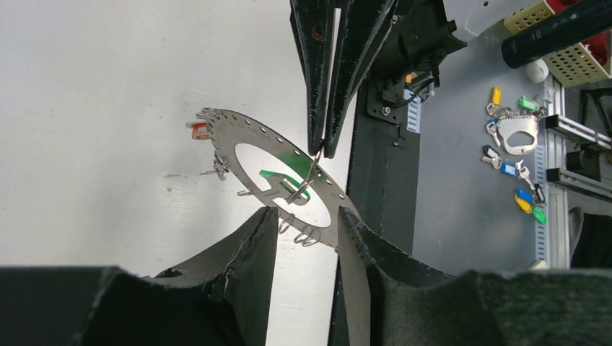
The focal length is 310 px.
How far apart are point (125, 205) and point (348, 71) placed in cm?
31.5

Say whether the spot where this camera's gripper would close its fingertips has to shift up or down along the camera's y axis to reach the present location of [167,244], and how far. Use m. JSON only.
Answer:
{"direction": "down", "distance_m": 0.059}

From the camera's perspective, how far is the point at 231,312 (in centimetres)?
6.6

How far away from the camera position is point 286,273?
405mm

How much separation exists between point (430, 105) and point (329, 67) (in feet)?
1.60

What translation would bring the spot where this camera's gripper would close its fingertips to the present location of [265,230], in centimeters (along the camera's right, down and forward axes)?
(-1.4, 0.1, -3.8)

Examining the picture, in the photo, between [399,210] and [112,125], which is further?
[399,210]

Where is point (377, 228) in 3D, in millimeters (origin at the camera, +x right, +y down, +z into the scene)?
(103, 80, 475)

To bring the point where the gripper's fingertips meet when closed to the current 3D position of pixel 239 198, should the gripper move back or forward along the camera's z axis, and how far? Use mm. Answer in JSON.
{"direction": "forward", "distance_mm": 243}

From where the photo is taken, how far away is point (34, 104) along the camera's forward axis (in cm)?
31.7

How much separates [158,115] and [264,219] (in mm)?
305

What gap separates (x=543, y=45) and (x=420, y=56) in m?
0.37

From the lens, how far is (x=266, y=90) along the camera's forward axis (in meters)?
0.43

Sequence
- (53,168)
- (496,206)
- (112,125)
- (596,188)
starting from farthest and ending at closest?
(596,188) > (496,206) > (112,125) > (53,168)

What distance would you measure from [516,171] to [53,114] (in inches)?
29.95

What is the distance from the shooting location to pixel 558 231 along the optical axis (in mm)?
675

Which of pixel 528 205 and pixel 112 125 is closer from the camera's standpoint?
pixel 112 125

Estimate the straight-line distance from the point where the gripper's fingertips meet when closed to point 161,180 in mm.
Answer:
268

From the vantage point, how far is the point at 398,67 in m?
0.48

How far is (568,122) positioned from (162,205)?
33.44 inches

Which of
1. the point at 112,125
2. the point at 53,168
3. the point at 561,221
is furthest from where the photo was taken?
the point at 561,221

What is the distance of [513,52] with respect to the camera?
65.8 cm

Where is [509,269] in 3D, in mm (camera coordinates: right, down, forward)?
(379, 179, 590)

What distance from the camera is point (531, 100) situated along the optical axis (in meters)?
0.69

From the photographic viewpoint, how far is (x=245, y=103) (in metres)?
0.41

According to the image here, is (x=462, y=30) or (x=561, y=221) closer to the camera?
(x=462, y=30)

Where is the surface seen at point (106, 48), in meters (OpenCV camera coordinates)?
(-0.231, -0.144, 0.351)
